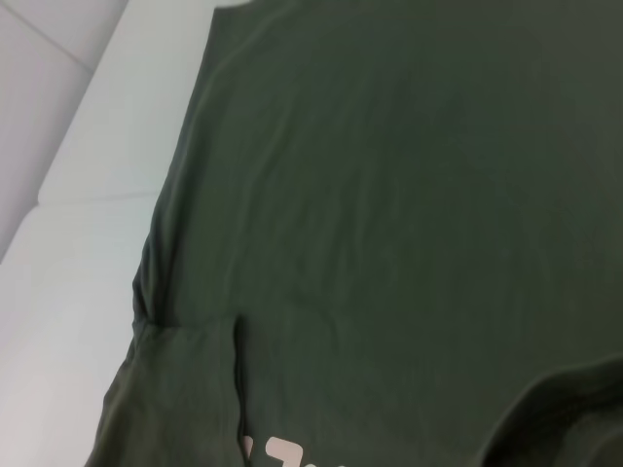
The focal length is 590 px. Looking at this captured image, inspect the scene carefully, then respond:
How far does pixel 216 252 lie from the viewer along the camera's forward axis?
1.669 feet

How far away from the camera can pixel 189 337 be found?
0.476 m

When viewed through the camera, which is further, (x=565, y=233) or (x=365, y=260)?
(x=365, y=260)

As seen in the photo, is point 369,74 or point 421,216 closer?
point 421,216

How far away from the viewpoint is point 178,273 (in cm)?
52.7

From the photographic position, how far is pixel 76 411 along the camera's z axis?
1.731 feet

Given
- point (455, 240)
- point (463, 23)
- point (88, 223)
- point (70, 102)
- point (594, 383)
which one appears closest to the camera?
point (594, 383)

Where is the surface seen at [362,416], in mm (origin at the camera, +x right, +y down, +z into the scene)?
(27, 109, 355)

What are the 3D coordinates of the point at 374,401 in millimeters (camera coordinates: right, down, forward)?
(34, 99, 355)

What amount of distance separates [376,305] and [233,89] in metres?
0.329

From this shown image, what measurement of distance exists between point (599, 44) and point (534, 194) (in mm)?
109

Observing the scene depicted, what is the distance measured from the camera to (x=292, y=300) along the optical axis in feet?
1.415

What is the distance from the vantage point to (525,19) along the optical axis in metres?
0.421

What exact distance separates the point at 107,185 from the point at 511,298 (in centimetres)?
51.1

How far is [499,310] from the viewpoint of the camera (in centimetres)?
33.4

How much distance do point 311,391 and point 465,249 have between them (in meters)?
0.135

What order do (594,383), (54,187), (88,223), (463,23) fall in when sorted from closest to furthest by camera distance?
(594,383), (463,23), (88,223), (54,187)

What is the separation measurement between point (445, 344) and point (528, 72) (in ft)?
0.635

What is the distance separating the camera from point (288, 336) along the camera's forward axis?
0.417 meters

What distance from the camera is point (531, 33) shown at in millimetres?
412

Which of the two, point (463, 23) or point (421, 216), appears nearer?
point (421, 216)

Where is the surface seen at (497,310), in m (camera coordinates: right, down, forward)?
(0.102, 0.042, 0.335)

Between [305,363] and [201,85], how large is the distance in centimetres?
38.3
